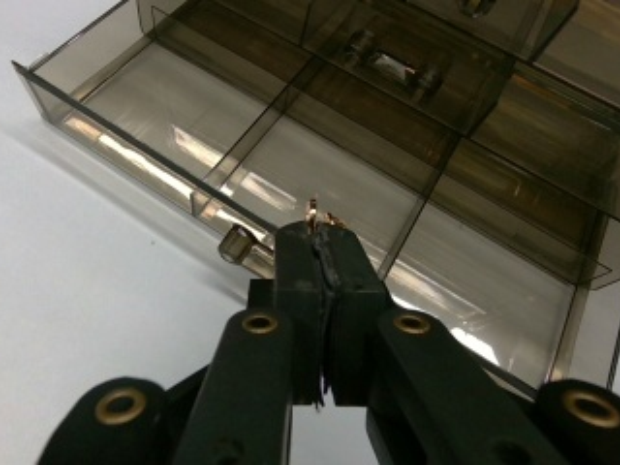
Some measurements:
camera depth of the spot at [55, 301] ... 13.5 cm
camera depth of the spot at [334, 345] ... 7.6 cm
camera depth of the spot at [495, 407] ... 5.3 cm
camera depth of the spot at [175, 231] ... 15.6 cm
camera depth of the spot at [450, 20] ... 12.8 cm
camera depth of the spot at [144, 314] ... 14.0 cm
